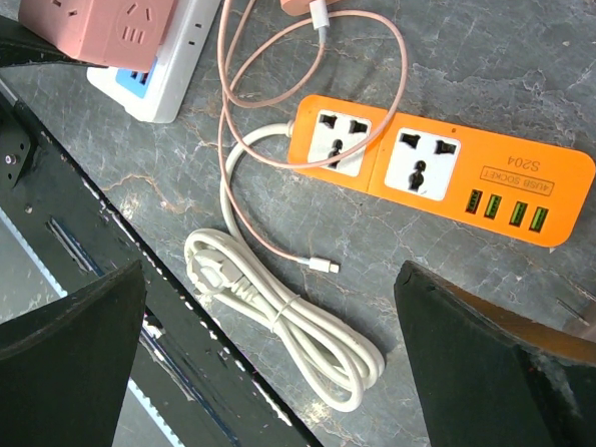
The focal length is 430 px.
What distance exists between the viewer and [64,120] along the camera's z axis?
0.400 metres

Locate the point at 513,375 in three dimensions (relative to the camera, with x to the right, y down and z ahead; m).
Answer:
(0.038, 0.027, 0.078)

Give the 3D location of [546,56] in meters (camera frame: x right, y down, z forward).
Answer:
(0.131, -0.089, 0.235)

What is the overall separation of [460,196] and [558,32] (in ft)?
0.324

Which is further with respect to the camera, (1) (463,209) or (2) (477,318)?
(1) (463,209)

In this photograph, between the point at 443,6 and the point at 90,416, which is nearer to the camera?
the point at 90,416

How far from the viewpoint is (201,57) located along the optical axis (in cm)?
32.4

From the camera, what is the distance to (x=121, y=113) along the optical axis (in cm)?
36.7

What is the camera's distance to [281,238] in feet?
1.051

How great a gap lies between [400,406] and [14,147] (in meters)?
0.430

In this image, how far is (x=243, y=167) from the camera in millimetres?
324

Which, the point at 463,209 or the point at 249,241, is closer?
the point at 463,209

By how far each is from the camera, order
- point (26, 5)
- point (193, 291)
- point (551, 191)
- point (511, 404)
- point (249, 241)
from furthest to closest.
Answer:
point (193, 291), point (249, 241), point (26, 5), point (551, 191), point (511, 404)

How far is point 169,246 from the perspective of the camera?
36.9 centimetres

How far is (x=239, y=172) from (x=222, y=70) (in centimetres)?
7.5

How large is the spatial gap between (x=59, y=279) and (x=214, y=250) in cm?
21.9

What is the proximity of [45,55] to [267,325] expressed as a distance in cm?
22.3

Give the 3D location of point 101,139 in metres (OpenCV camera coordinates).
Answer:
(-0.179, -0.076, 0.383)

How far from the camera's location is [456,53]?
9.95 inches

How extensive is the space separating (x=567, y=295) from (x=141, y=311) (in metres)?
0.230

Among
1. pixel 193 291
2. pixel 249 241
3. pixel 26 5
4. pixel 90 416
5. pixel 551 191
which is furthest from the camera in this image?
pixel 193 291

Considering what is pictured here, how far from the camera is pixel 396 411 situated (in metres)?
0.305

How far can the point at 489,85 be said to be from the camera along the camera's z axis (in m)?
0.248
